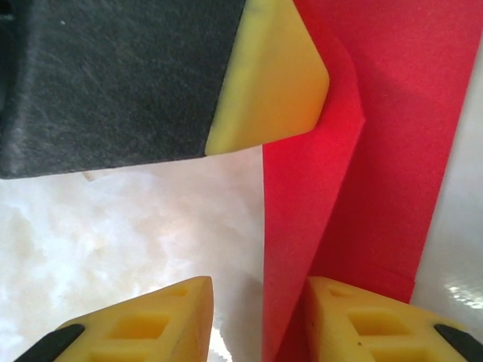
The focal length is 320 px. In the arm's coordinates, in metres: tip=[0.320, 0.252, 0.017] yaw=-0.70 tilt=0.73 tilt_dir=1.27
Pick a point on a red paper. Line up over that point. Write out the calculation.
Red paper: at (407, 31)
Spot straight below the gripper: (266, 289)
Gap right in the picture: about 0.047 m
Gap up in the picture: about 0.076 m
Picture right, in the arm's axes = (cos(yaw), sin(yaw)) = (cos(-0.70), sin(-0.70)) = (0.765, -0.644)
Picture up, in the arm's axes = (-sin(yaw), cos(yaw)) = (0.644, 0.765)
Move = gap right * picture right + gap up * picture up = 0.047 * (0.765, -0.644) + 0.076 * (0.644, 0.765) = (0.085, 0.028) m
New position = tip + move = (0.320, 0.252) + (0.085, 0.028) = (0.405, 0.280) m
Distance to move = sqrt(0.085^2 + 0.028^2) = 0.089 m
Lined up before moving (within 0.02 m)? 0.089 >= 0.02, so no
